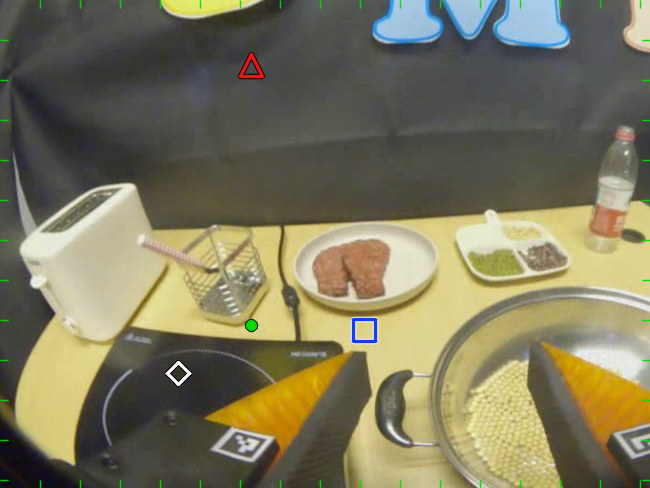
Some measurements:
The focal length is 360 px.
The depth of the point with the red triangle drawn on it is 532 mm.
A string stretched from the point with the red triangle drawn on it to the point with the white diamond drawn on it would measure 533 mm.
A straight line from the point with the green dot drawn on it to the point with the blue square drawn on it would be 158 mm long.
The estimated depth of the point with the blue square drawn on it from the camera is 431 mm.
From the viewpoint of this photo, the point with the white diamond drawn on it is 329 mm away.
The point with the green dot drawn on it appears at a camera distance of 468 mm.
